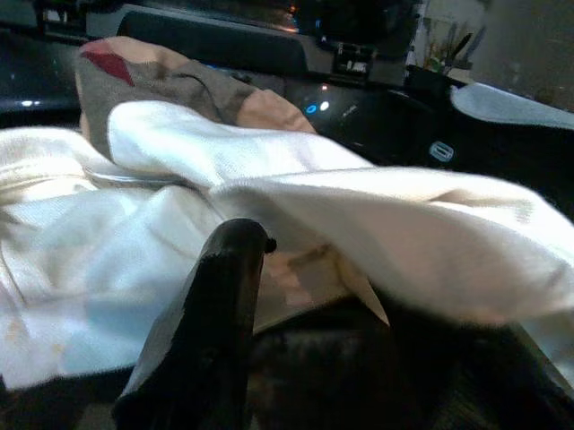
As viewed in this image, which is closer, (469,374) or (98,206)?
(469,374)

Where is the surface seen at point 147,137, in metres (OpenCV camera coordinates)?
(-0.044, -0.023, 0.115)

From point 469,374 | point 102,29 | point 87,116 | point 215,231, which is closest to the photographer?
point 469,374

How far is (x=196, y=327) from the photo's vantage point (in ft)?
0.20

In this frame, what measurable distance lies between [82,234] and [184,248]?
0.120ft

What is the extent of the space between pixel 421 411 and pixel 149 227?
0.297ft

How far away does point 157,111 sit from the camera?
119 millimetres

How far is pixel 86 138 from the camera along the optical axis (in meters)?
0.13

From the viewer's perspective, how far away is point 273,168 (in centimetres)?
10.4

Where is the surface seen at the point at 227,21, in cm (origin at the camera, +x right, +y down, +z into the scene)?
(-7.1, -22.9, 43.9)

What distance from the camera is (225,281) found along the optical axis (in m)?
0.07

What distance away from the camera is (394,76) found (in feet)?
1.54

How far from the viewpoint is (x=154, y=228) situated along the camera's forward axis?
0.12 m

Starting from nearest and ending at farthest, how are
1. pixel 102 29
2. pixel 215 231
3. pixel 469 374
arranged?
pixel 469 374 < pixel 215 231 < pixel 102 29

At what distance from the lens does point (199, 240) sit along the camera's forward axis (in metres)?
0.11

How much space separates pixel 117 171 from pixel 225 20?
379mm

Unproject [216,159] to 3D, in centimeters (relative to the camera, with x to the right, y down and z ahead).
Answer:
(-2.0, -1.5, 10.6)

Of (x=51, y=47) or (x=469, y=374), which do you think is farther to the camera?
(x=51, y=47)

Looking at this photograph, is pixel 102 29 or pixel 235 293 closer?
pixel 235 293

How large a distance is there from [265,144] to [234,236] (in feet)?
0.12

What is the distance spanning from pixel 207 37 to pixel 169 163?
15.38 inches

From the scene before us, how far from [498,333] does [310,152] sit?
6.6cm

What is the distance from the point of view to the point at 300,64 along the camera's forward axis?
18.36 inches
